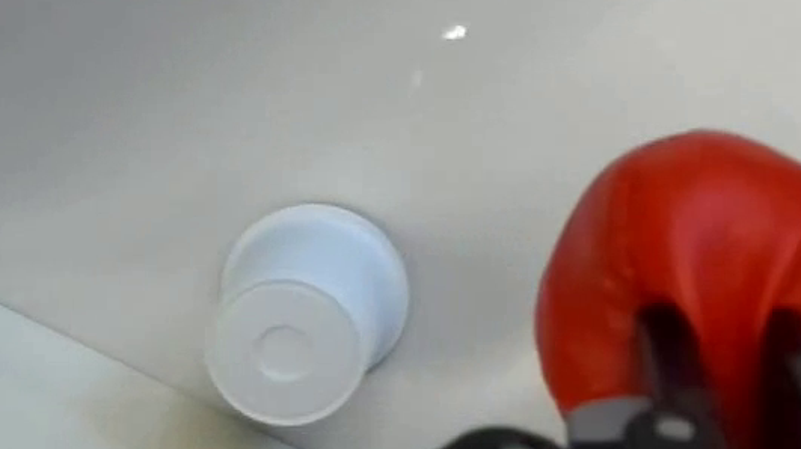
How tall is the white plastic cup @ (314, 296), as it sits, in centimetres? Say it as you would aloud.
five centimetres

